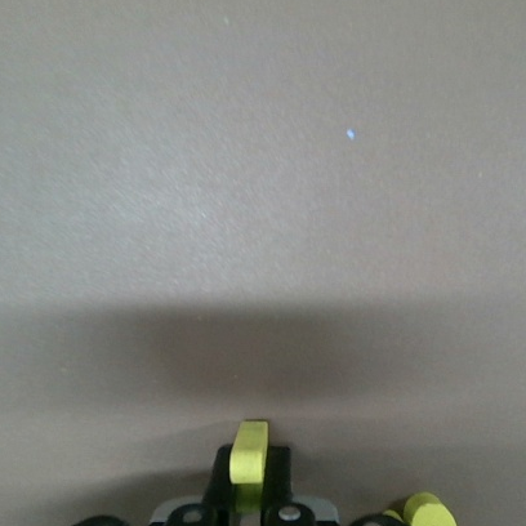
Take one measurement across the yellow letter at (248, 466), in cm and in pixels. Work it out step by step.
Actual size: about 1.0 cm
Endpoints: (228, 464), (265, 468)
Size in pixels = sqrt((265 - 228)^2 + (468 - 464)^2) = 37 px
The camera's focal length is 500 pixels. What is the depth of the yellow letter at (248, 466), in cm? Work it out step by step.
Depth = focal length * actual size / size in pixels = 500 * 1.0 / 37 = 13.5 cm
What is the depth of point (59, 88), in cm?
15.1
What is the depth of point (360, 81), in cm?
16.3
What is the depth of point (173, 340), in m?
0.157
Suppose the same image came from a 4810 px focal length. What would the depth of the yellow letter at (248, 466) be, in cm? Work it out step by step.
Depth = focal length * actual size / size in pixels = 4810 * 1.0 / 37 = 130.0 cm
